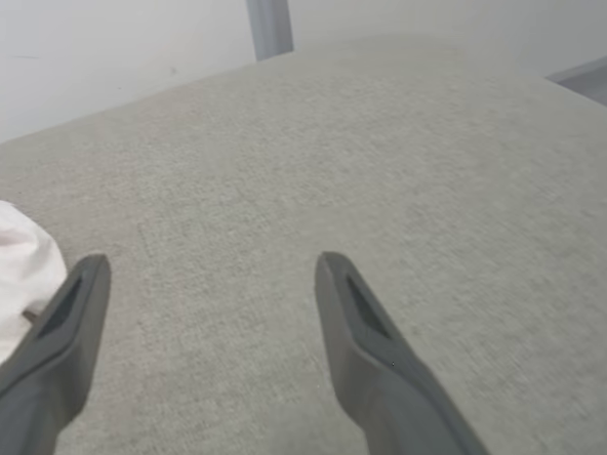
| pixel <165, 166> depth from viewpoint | 11.7 in |
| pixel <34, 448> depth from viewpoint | 2.7 in |
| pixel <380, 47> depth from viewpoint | 16.5 in |
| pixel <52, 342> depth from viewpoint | 3.1 in |
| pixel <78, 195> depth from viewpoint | 11.1 in |
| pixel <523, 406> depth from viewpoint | 7.2 in |
